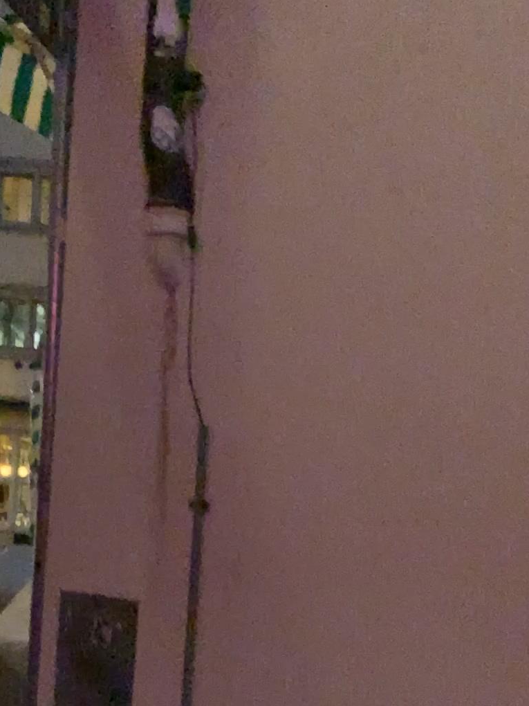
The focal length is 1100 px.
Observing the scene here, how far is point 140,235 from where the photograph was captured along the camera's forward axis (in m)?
2.87

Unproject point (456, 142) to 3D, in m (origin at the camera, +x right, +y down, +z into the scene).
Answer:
(0.40, -0.44, 2.36)

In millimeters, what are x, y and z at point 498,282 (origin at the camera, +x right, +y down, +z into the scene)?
(475, -142, 2253)

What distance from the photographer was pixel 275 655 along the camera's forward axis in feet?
8.11

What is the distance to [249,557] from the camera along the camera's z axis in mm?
2560

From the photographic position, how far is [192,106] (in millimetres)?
2850

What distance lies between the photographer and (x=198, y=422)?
271 centimetres

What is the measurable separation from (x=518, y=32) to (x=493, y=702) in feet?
4.43

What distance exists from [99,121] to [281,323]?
0.83 m

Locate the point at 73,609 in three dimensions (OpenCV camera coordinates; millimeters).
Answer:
(-513, 684, 2901)

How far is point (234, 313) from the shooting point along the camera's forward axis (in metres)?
2.68

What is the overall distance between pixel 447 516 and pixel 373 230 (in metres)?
0.65

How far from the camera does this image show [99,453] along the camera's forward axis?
9.54 ft

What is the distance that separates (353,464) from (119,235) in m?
0.95

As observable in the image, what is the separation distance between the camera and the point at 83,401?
9.71 feet

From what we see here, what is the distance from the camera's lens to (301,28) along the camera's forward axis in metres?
2.67
